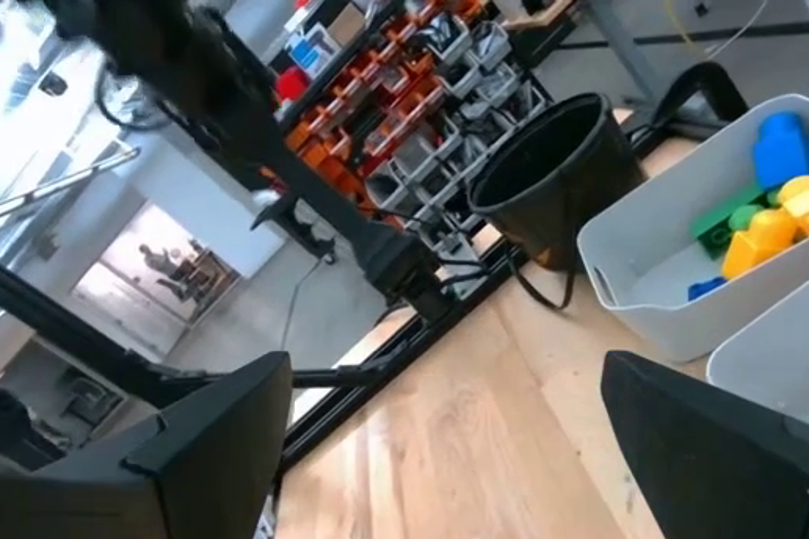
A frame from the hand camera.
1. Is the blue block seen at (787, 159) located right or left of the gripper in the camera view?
right
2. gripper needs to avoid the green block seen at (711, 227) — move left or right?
left
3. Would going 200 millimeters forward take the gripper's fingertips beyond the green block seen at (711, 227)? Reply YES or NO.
NO.
